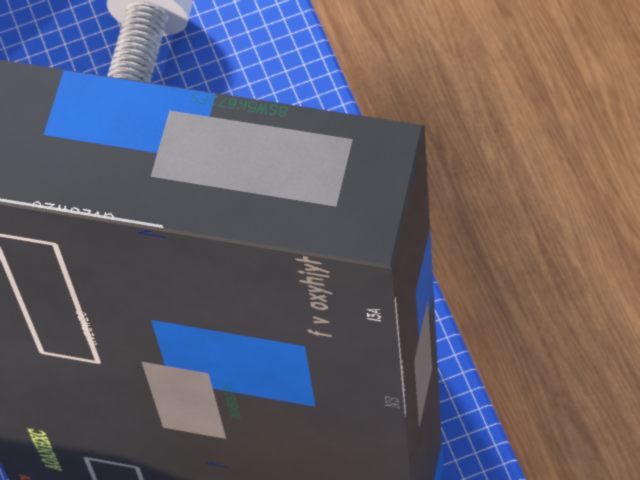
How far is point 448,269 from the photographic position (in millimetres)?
1828

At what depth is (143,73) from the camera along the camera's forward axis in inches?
41.02

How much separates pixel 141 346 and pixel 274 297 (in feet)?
0.253

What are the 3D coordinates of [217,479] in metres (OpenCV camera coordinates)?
(-0.039, 0.092, 0.889)

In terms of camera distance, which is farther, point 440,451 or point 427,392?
point 440,451

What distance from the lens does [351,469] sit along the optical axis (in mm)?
848

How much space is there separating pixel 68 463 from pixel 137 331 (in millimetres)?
149

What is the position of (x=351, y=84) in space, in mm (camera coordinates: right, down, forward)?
(26, -128, 1912)

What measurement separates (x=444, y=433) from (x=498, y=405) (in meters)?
0.799

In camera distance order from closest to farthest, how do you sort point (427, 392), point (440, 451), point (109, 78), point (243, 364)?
point (109, 78), point (243, 364), point (427, 392), point (440, 451)

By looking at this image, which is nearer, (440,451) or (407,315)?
(407,315)

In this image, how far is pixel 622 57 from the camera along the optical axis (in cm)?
190.7

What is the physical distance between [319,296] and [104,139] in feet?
0.272

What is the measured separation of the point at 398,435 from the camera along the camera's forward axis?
80.9cm

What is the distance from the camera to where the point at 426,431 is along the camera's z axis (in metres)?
0.873

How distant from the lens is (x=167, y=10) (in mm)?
1058

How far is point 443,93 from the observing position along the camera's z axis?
190.3cm

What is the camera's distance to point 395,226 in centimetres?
69.9

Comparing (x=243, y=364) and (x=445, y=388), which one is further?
(x=445, y=388)

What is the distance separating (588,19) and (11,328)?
1.193 metres

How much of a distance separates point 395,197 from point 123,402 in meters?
0.179

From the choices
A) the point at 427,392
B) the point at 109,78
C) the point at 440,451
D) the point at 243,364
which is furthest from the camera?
the point at 440,451

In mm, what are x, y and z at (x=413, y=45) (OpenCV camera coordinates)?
(78, -162, 1926)
